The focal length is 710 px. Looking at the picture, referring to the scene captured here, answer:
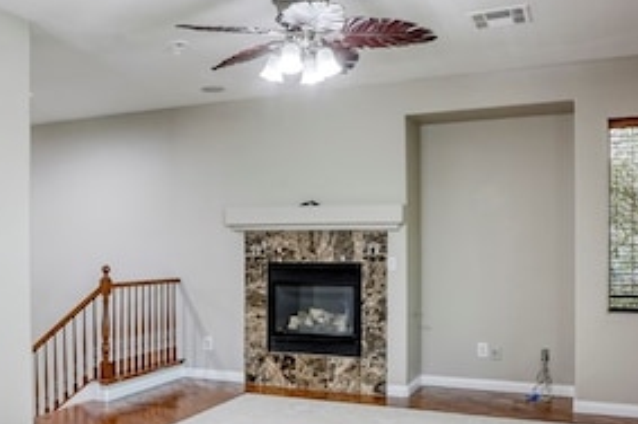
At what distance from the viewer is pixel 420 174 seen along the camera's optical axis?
21.4ft

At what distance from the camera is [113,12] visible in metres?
4.04

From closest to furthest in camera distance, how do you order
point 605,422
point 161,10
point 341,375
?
point 161,10 < point 605,422 < point 341,375

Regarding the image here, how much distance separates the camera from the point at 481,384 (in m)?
6.25

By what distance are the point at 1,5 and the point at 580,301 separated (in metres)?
4.44

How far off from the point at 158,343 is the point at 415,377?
2.35 metres

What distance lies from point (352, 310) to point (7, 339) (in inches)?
122

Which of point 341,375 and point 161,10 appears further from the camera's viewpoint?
point 341,375

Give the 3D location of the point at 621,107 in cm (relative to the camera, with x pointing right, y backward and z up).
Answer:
(212, -552, 73)

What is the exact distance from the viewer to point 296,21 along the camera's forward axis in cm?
314

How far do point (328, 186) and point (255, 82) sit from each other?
1.09 metres

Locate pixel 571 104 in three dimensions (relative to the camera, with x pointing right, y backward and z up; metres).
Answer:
(1.87, -5.78, 0.79)

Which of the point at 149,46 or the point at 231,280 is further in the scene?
the point at 231,280

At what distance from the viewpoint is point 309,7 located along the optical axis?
10.0 feet

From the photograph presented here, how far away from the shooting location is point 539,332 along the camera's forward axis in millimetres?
6116

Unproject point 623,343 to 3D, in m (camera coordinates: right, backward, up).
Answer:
(2.16, -5.43, -0.97)

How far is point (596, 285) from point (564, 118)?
56.8 inches

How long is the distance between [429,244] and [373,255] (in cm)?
66

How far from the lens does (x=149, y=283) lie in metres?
6.37

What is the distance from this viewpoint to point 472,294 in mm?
6328

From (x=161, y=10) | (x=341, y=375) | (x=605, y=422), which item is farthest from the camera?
(x=341, y=375)

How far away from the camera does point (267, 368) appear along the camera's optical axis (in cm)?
631

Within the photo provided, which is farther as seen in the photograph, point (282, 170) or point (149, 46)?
point (282, 170)
